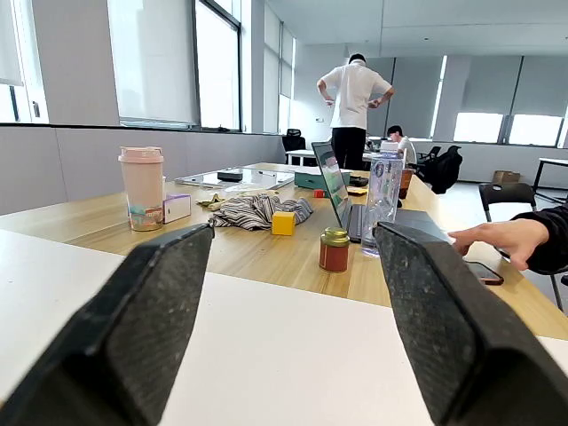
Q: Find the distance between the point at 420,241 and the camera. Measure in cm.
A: 7.1 cm
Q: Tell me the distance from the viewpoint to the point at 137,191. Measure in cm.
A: 60.6 cm
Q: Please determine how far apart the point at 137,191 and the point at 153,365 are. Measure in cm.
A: 63.2 cm
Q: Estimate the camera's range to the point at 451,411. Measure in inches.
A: 2.4 in
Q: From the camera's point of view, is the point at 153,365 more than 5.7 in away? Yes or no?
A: no
